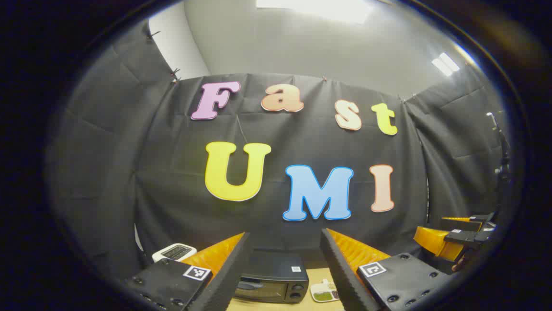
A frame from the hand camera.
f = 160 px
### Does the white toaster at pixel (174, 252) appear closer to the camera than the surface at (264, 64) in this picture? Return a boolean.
true

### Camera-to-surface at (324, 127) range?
82.4 centimetres

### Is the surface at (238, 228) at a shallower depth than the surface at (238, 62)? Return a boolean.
true

